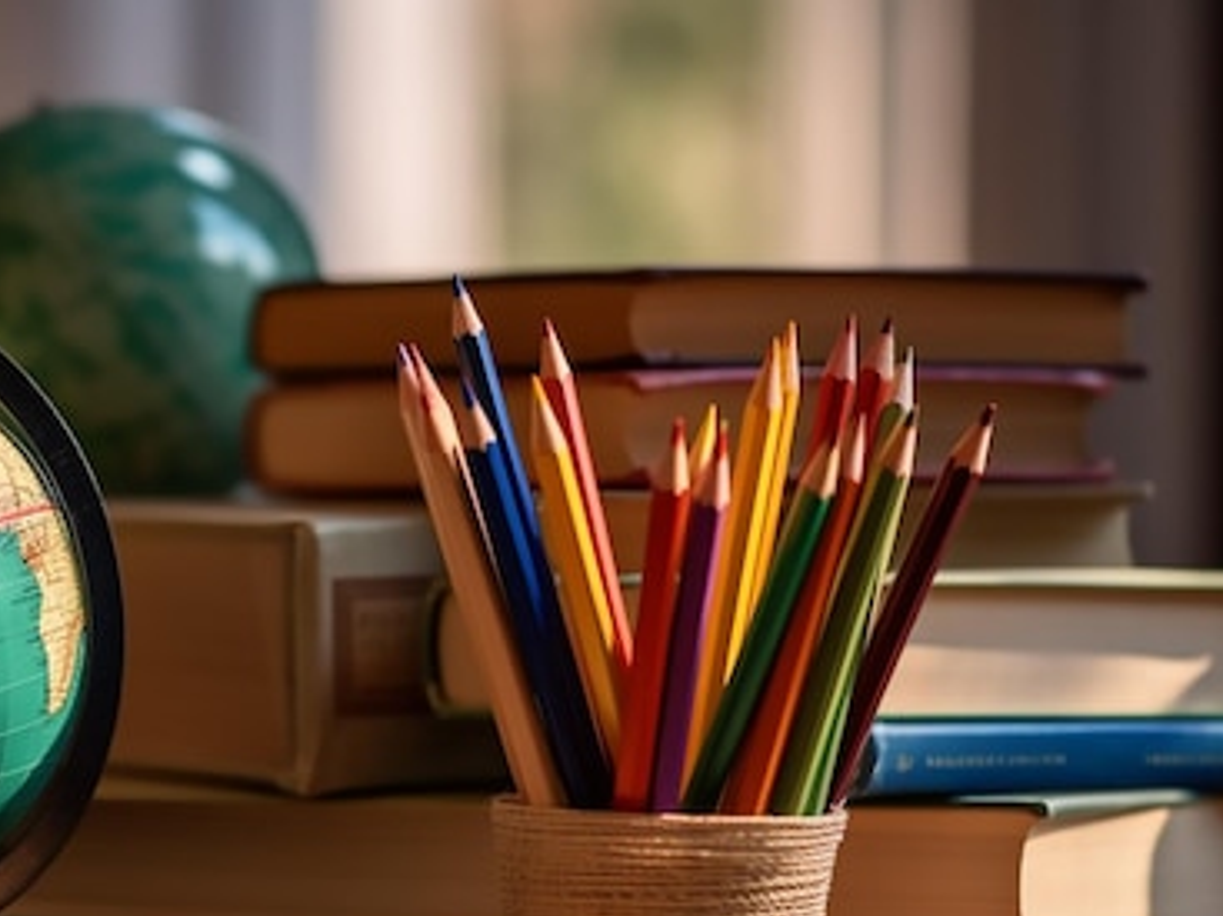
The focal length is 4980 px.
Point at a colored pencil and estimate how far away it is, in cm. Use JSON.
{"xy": [474, 577], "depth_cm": 107.1}
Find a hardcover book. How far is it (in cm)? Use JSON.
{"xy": [701, 314], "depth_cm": 120.4}
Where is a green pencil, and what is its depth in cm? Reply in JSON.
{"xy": [844, 631], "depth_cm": 105.2}
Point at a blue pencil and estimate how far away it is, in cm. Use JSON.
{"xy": [534, 614], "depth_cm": 106.9}
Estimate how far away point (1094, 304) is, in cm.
124.1
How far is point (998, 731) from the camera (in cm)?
114.7
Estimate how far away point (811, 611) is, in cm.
105.3
